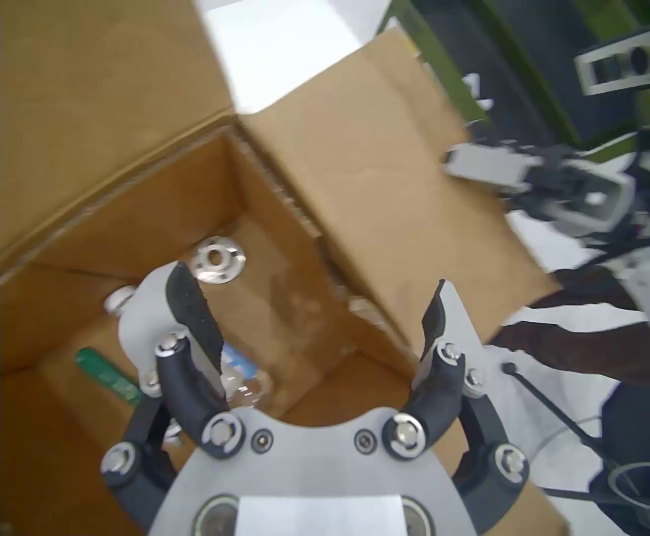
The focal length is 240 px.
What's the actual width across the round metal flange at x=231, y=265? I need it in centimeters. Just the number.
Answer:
5.5
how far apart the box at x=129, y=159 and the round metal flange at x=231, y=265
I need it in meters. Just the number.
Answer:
0.162
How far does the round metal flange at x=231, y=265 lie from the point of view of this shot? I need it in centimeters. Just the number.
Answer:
28.9
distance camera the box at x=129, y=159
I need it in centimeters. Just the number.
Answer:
13.9
